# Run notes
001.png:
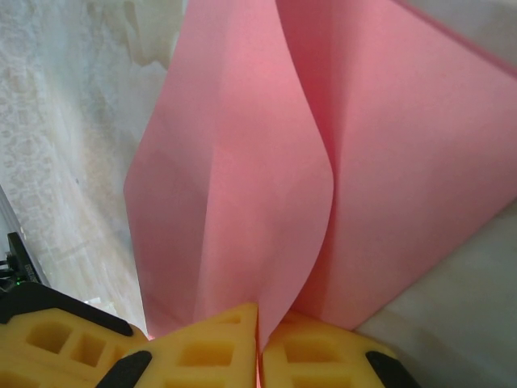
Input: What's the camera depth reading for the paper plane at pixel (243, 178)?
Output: 0.086 m
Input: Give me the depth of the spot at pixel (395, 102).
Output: 0.055 m
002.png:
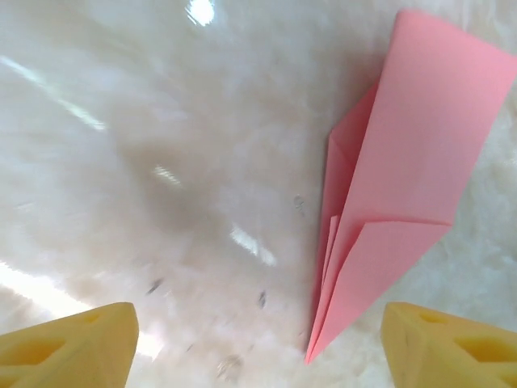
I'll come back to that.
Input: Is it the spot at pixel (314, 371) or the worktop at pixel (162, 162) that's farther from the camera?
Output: The spot at pixel (314, 371)
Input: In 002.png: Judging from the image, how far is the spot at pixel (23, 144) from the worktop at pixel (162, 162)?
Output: 0.052 m
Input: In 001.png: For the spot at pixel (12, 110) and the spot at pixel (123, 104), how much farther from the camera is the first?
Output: 0.159 m
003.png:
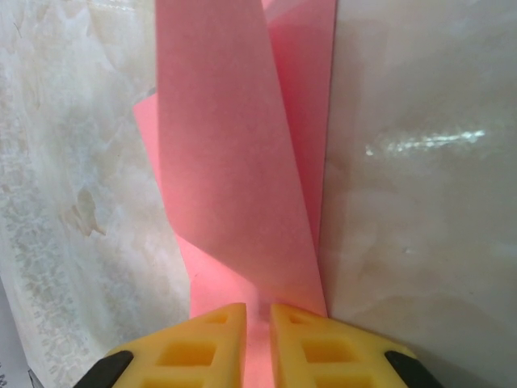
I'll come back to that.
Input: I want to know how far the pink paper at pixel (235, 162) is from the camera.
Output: 0.073 m
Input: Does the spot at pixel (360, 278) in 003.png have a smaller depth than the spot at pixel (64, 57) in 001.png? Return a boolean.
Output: True
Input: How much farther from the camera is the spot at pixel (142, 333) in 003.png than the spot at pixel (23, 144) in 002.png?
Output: 0.044 m
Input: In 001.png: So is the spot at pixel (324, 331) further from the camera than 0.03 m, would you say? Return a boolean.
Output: True
